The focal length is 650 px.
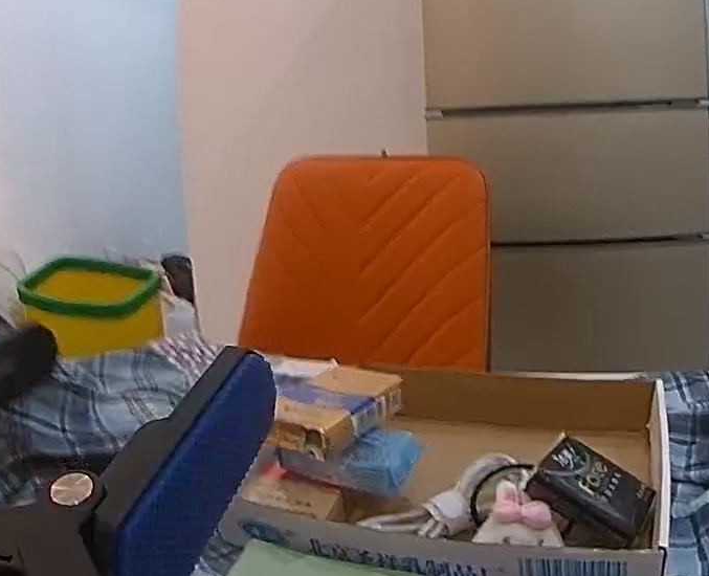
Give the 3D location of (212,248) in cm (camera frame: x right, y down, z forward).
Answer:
(-45.1, -10.8, 199.3)

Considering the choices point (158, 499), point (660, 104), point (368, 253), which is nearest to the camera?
point (158, 499)

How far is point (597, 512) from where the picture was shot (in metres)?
0.296

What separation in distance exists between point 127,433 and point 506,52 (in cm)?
91.9

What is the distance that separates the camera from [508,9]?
103.1 centimetres

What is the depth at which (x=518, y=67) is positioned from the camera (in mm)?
1052

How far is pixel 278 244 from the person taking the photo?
2.932ft

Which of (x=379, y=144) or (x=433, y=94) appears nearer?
(x=433, y=94)

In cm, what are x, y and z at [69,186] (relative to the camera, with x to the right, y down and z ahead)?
(-146.8, -42.5, 301.3)

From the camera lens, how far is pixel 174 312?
264.4 centimetres

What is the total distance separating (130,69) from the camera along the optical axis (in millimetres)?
3217

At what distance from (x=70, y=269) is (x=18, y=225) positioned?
252.8 cm

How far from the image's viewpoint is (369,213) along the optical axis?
2.666ft

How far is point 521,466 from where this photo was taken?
35.0cm

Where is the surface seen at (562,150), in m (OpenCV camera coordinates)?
(0.362, -0.239, 1.062)

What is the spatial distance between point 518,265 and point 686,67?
1.539ft

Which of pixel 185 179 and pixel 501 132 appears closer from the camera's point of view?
pixel 501 132

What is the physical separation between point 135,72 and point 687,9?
301.0 cm

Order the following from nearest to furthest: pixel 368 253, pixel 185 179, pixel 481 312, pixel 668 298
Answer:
pixel 481 312 < pixel 368 253 < pixel 668 298 < pixel 185 179

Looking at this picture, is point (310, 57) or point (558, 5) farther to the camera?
point (310, 57)

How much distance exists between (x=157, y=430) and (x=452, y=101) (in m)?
1.093

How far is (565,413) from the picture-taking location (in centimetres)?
42.7

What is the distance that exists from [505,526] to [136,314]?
1.228 ft
